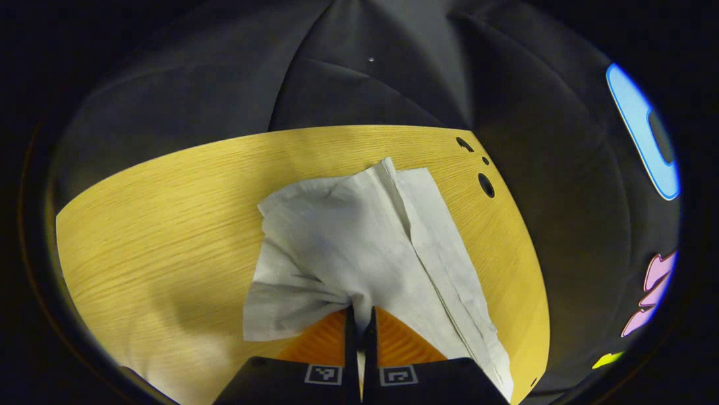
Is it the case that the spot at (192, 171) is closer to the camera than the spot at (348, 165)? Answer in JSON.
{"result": true}
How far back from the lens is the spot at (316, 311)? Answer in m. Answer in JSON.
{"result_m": 0.110}
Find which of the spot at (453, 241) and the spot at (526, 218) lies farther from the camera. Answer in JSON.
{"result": "spot at (526, 218)"}
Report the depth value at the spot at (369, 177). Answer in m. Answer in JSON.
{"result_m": 0.188}
